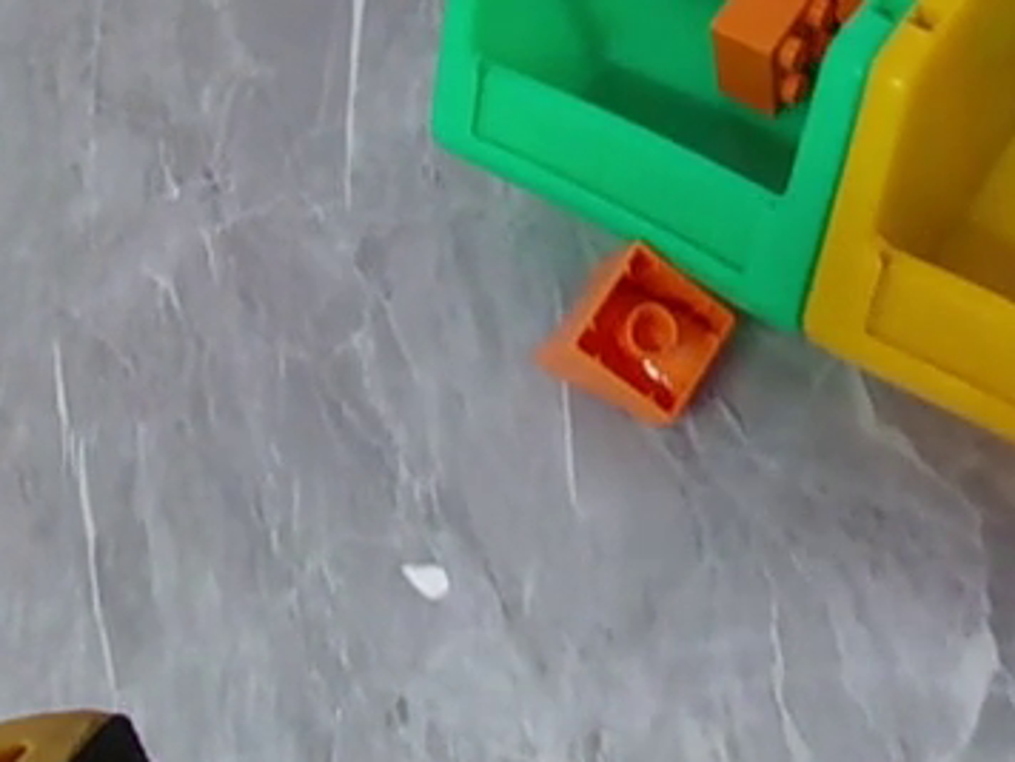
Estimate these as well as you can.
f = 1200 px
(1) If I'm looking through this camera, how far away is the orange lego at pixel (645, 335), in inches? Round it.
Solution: It's about 12 inches away.
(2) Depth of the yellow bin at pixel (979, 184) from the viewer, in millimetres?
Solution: About 307 millimetres from the camera.
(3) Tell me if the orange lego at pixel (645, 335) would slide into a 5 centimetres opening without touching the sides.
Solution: Yes.
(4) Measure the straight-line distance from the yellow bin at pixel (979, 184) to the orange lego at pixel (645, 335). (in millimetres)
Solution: Roughly 96 millimetres in a straight line.
